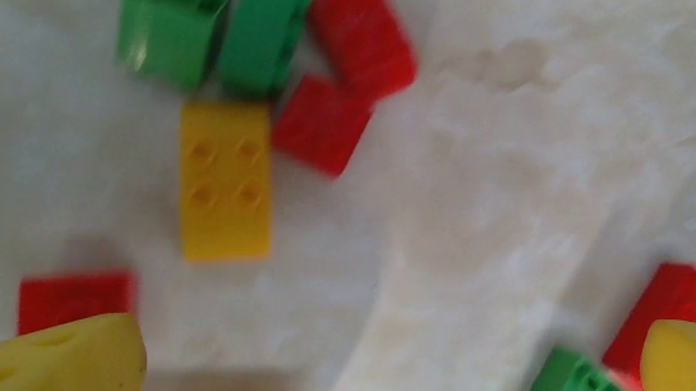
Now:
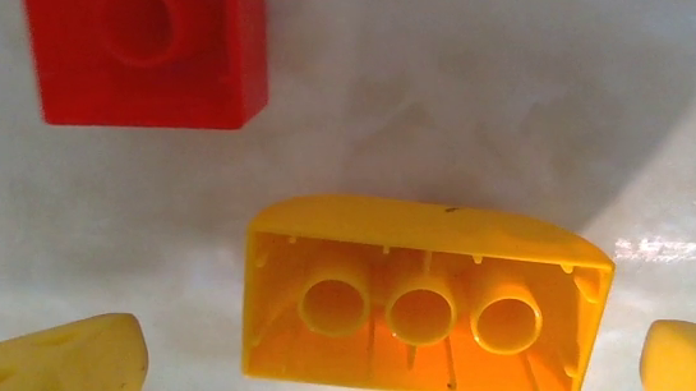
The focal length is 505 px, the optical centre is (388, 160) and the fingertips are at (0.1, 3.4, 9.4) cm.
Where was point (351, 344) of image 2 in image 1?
out of view
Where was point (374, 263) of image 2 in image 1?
out of view
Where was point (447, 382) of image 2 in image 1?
out of view
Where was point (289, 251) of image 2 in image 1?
out of view
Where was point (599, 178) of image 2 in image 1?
[323, 376]
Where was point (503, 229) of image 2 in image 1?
out of view
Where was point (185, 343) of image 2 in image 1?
out of view
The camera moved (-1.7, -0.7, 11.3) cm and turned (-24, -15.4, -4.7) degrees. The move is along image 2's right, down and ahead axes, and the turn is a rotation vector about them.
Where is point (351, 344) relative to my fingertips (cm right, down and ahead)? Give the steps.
In image 1: out of view, so can't triangulate
Depth by eye ≈ 9.8 cm
Right of the camera = (x - centre x) × depth / focal length = (351 - 388) × 9.8 / 505 = -0.7 cm
Down from the camera = (y - centre y) × depth / focal length = (344 - 160) × 9.8 / 505 = 3.6 cm
From the fingertips = (right, down, depth) - fingertips = (-0.7, 3.6, 9.8) - (0.1, 3.4, 9.4) = (-0.8, 0.2, 0.4) cm
Between the fingers? yes
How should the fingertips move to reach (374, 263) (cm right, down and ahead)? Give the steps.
In image 1: out of view, so can't triangulate
Depth by eye ≈ 9.8 cm
Right of the camera = (x - centre x) × depth / focal length = (374 - 388) × 9.8 / 505 = -0.3 cm
Down from the camera = (y - centre y) × depth / focal length = (263 - 160) × 9.8 / 505 = 2.0 cm
From the fingertips = (right, down, depth) - fingertips = (-0.3, 2.0, 9.8) - (0.1, 3.4, 9.4) = (-0.4, -1.4, 0.4) cm
Between the fingers? maybe
